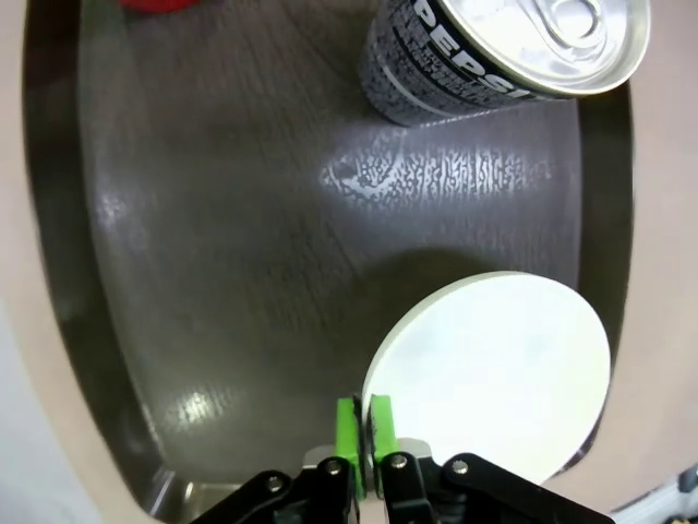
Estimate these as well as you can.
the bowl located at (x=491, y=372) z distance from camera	15.0 cm.
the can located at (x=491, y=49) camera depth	5.6 cm.
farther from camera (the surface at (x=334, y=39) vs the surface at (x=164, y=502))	The surface at (x=164, y=502).
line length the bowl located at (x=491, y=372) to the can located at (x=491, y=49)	12.7 cm.
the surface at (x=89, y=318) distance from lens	16.7 cm.
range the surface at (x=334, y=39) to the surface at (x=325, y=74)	1.7 cm.
